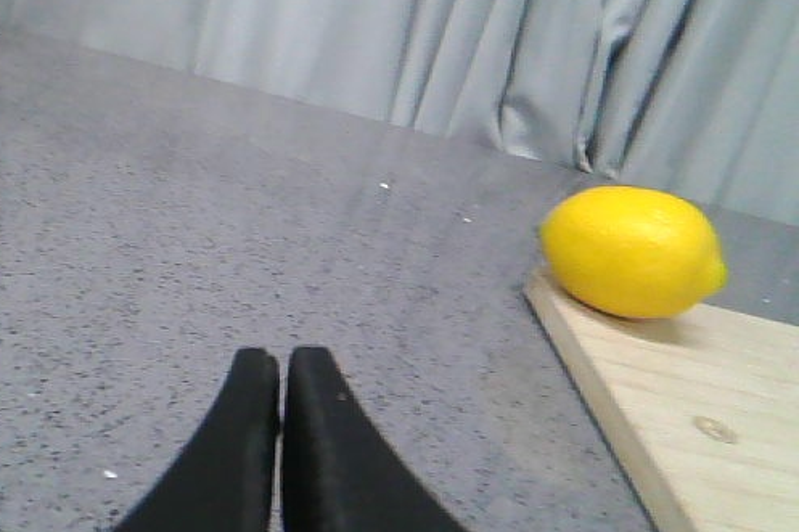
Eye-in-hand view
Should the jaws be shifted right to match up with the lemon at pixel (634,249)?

yes

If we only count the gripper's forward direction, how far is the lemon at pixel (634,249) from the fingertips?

The lemon at pixel (634,249): 0.245 meters.

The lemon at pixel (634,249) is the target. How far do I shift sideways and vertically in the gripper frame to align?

Go 0.170 meters to the right and 0.094 meters down.

